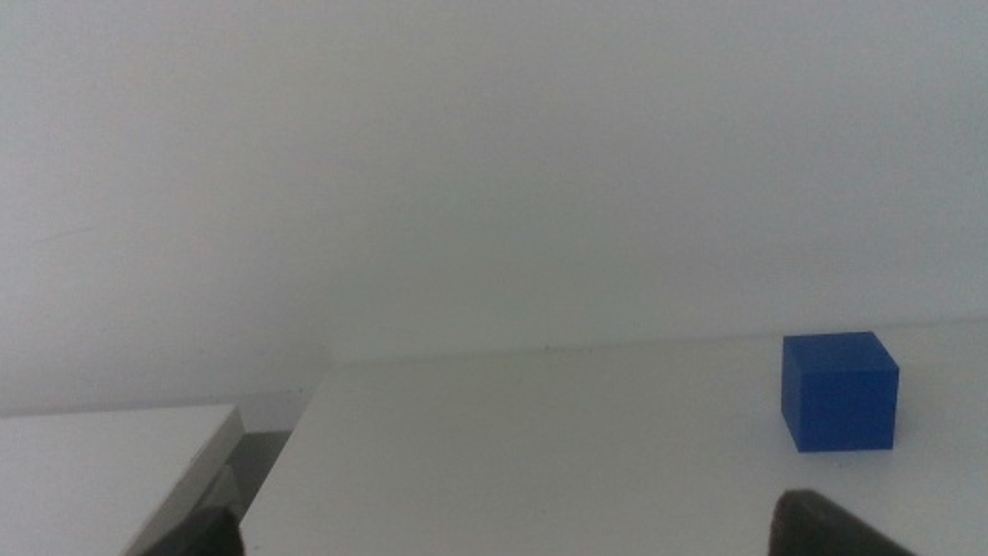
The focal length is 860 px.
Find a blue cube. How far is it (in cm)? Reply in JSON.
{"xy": [841, 367], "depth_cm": 46.8}
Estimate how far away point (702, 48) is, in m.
0.556
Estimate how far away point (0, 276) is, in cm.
66.2
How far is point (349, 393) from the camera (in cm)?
62.2
